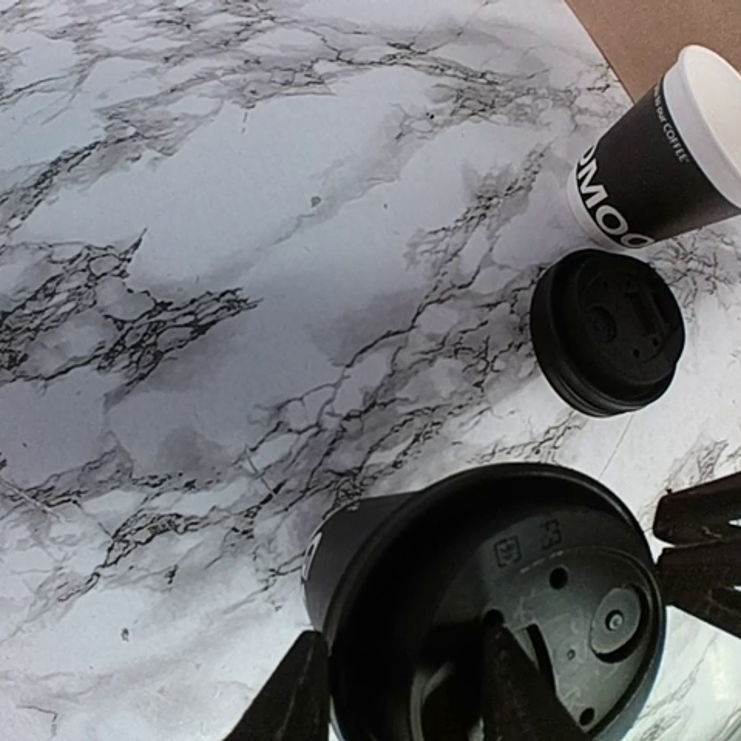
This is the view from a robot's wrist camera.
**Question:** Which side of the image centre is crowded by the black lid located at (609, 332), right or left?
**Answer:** Right

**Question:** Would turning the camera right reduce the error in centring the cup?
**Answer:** Yes

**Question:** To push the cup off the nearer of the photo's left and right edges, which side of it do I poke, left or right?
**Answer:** Left

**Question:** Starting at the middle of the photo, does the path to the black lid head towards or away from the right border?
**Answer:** Towards

